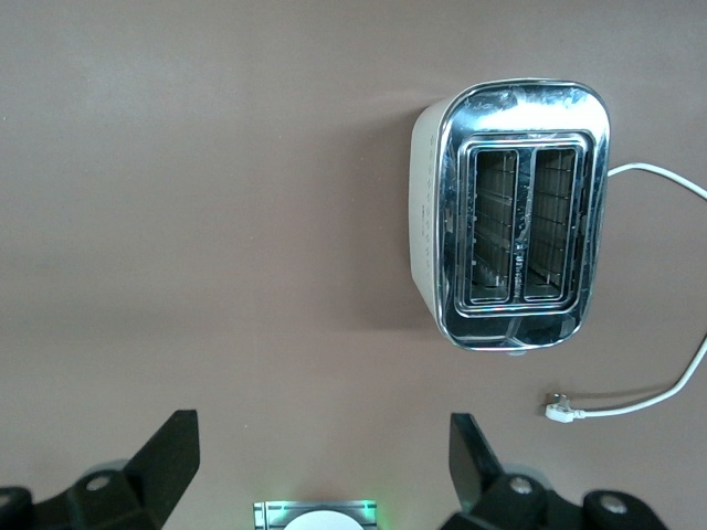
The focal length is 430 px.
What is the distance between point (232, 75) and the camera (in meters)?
0.506

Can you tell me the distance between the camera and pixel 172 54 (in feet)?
1.633

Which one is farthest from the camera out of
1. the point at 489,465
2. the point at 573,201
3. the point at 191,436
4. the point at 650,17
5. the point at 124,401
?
the point at 124,401

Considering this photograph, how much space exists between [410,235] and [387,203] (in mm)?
53

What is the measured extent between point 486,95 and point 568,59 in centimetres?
24.6

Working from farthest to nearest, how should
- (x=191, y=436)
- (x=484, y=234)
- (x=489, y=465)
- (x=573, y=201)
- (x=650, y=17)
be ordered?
(x=650, y=17), (x=484, y=234), (x=573, y=201), (x=191, y=436), (x=489, y=465)

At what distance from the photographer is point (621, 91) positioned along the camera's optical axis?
52.6cm

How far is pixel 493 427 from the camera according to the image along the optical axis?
65.5 centimetres

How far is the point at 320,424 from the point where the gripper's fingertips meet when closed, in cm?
51.2

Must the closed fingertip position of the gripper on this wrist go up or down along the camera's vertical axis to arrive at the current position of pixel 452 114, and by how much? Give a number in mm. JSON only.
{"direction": "up", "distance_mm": 187}

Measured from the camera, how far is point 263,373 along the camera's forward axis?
0.615m

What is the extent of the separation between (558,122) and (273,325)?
0.423 metres

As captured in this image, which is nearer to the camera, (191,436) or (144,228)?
(191,436)

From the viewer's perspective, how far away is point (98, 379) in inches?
23.98

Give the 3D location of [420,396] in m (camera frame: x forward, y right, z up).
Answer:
(0.635, 0.095, -0.194)

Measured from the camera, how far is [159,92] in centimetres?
50.8

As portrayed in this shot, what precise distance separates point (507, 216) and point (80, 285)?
54.6 cm

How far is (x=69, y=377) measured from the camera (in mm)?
606

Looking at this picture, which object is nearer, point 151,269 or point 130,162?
point 130,162

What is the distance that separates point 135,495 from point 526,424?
0.658m

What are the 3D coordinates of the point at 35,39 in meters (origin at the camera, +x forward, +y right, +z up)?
(0.489, -0.369, 0.263)

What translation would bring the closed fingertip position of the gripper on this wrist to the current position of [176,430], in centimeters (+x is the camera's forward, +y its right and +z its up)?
(-3.2, -4.5, 0.9)

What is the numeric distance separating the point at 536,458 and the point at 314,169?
1.845 feet

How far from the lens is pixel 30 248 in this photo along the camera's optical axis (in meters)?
0.554

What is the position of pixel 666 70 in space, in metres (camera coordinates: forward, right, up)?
(0.522, 0.382, 0.243)

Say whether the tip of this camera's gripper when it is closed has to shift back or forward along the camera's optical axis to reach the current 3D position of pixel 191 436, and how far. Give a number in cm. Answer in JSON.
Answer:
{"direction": "back", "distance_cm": 1.8}

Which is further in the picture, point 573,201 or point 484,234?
point 484,234
